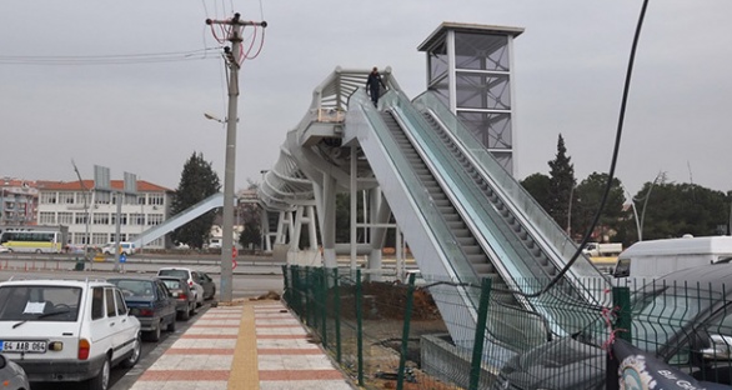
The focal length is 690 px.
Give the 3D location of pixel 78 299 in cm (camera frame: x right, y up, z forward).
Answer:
(-376, -136, 893)

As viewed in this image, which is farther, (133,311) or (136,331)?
(133,311)

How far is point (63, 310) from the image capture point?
8.83 metres

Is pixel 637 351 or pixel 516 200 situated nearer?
pixel 637 351

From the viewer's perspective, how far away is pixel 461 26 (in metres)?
32.2

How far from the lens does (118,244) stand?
45242 mm

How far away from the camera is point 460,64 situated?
107ft

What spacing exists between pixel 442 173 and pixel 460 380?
512 inches

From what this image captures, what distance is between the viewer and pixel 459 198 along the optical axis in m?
17.6

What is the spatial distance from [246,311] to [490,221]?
388 inches

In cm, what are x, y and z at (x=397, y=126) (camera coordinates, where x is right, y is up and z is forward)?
(115, 246, 2484)

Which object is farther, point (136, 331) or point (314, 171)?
point (314, 171)

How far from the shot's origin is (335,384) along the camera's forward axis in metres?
9.55

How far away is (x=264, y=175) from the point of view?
67810 millimetres

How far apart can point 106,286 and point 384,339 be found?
4.07m

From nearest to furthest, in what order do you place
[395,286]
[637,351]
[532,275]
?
[637,351], [395,286], [532,275]

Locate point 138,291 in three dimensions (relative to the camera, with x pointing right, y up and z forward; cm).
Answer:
(-497, -211, 1493)

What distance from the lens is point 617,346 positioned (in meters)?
3.63

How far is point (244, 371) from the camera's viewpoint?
10524mm

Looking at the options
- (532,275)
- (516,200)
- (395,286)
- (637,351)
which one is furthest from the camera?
(516,200)

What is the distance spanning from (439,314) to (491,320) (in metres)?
4.52

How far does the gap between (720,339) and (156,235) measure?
79.7 metres

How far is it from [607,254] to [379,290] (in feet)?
188
